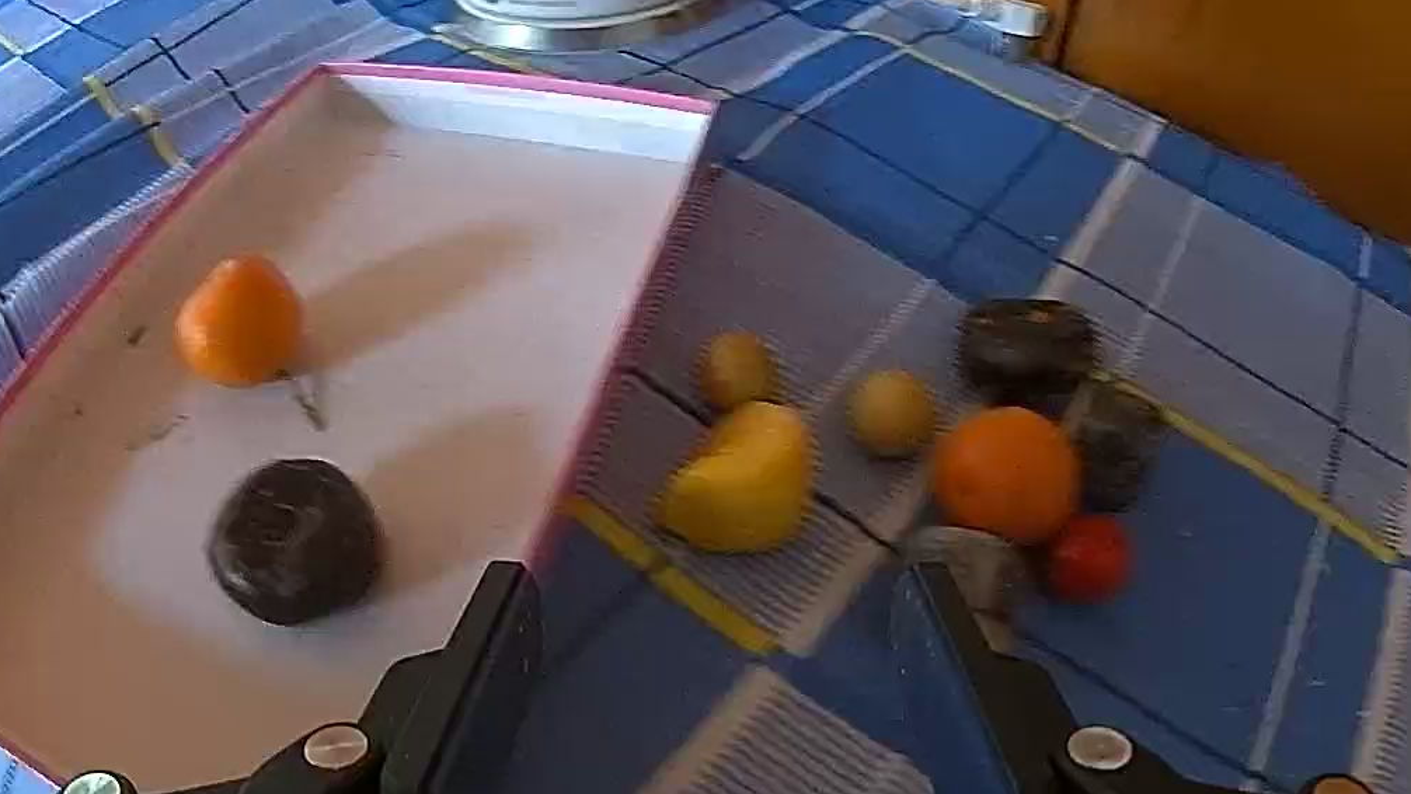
<question>The gripper is over the yellow fruit at pixel [745, 494] and must go to the orange at pixel [1002, 474]. Which way across the image should it move, left or right?</question>
<answer>Right</answer>
<question>If a push sent the yellow fruit at pixel [745, 494] sliding toward the orange at pixel [1002, 474], which direction would it head from the camera's viewpoint, left or right?</question>
<answer>Right</answer>
<question>If the left and right halves of the photo were swapped, would the part of the pink-edged tray at pixel [471, 234] end up in the right half?</question>
<answer>Yes</answer>
